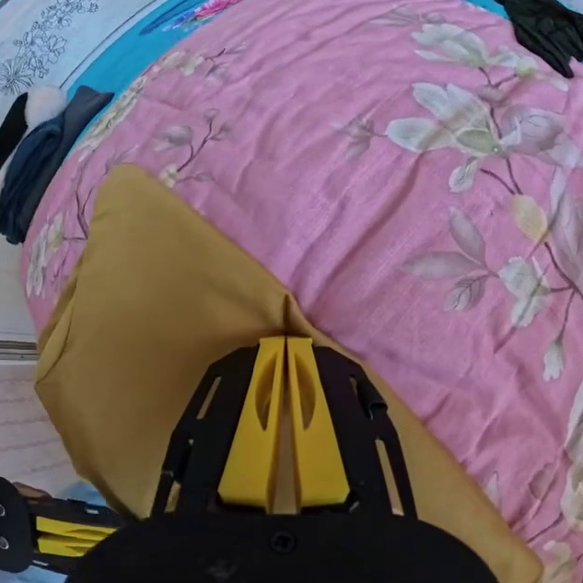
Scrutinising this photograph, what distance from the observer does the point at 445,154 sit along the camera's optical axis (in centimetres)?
13.7

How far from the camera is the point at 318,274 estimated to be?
144 mm

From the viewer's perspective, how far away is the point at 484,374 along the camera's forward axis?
110mm

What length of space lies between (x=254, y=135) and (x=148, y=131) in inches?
5.86

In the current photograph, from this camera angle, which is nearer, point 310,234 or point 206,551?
point 206,551

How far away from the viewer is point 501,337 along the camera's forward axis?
11.1cm

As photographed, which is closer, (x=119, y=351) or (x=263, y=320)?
(x=263, y=320)

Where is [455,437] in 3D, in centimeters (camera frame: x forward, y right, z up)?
(10.5, 8.8, -7.2)

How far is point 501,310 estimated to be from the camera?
0.374 feet

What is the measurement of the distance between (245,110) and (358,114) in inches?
3.57

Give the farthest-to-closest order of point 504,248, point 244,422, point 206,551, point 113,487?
point 113,487
point 504,248
point 244,422
point 206,551

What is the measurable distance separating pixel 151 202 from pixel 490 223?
226 mm

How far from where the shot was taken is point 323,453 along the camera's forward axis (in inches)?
2.41

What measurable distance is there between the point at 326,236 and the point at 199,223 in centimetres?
8.1

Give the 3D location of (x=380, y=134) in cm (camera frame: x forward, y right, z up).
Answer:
(15.1, 5.8, 10.5)

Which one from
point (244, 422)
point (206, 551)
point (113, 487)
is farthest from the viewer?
point (113, 487)

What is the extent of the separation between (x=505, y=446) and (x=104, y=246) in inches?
12.47

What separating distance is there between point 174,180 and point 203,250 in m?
0.08

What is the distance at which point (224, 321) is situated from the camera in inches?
5.65

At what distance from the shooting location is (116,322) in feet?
0.56

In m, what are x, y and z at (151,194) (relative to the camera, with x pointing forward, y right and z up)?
(0.177, -0.105, 0.078)

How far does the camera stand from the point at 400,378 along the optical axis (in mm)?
121
